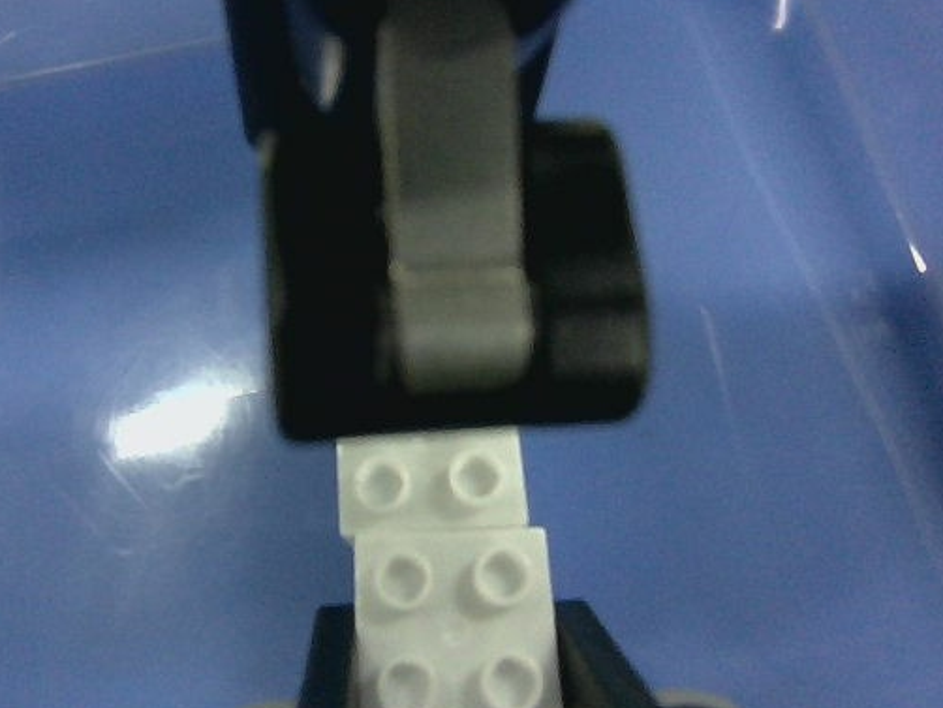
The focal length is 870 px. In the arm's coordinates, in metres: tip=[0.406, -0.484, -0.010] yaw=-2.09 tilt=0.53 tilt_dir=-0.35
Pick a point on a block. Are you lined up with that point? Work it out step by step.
Block: at (453, 605)
Going straight down, the gripper lands at: (455, 664)
Offset right in the image ≈ 0.000 m
Offset up in the image ≈ 0.007 m
Image right, in the arm's axes = (cos(yaw), sin(yaw)) = (cos(-2.09), sin(-2.09)) = (-0.496, -0.868)
Image up, in the arm's axes = (-sin(yaw), cos(yaw)) = (0.868, -0.496)
Move = offset right · image right + offset up · image up = 0.000 · (-0.496, -0.868) + 0.007 · (0.868, -0.496) = (0.006, -0.003) m
Goal = tip + move = (0.406, -0.484) + (0.006, -0.003) = (0.412, -0.487) m
Length of the move = √(0.006² + (-0.003)²) = 0.007 m
Lined up (within 0.02 m)? 0.007 < 0.02, so yes
